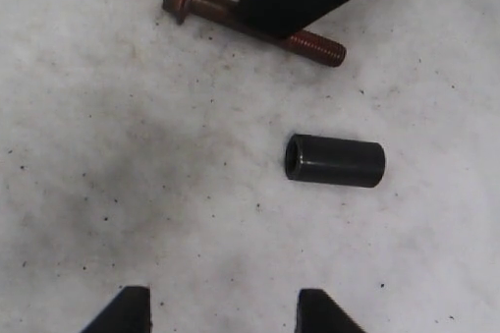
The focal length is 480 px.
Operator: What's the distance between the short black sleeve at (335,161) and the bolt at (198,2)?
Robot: 76 millimetres
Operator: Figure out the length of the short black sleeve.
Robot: 37 millimetres
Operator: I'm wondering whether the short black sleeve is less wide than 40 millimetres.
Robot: Yes
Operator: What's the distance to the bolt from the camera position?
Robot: 178 millimetres
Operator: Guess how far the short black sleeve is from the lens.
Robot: 177 millimetres
